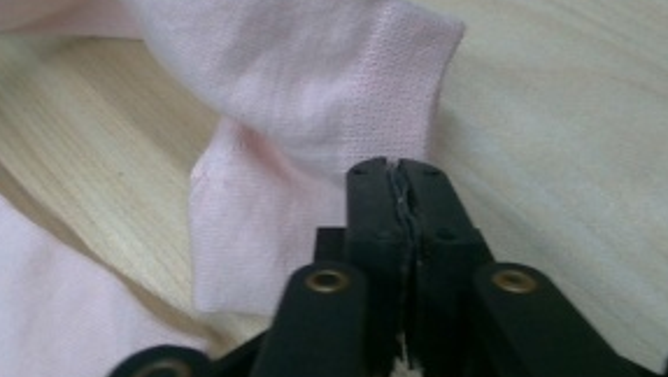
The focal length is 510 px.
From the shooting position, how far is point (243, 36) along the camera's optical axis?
4.63 inches

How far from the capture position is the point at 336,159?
0.105 metres

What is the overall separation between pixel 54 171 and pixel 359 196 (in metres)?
0.104

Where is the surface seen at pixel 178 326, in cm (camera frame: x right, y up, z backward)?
(-3.7, -3.3, -12.2)

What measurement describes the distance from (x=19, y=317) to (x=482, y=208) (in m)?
0.120

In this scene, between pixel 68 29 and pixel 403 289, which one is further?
pixel 68 29

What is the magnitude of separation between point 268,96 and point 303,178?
26 mm

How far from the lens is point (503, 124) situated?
12.4cm

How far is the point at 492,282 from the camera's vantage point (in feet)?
0.233

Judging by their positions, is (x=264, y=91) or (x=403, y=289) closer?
(x=403, y=289)

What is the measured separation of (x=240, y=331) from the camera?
0.099 meters

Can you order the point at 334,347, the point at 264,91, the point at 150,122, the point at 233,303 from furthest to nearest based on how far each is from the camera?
the point at 150,122 → the point at 264,91 → the point at 233,303 → the point at 334,347

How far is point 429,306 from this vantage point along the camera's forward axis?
7.6 cm

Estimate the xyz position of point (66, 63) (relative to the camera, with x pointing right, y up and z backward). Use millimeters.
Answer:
(-83, 39, -158)

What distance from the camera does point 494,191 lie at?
119 mm

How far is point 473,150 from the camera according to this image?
12.3 centimetres

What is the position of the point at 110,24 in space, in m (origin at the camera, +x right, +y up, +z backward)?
(-0.066, 0.049, -0.150)

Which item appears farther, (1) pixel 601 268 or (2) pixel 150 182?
(2) pixel 150 182

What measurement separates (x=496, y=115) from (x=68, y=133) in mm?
122

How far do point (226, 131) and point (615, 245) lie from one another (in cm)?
9.0

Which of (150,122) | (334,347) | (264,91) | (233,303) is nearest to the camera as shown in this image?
(334,347)

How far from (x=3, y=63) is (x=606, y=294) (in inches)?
7.31

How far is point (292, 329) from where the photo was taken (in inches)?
2.52
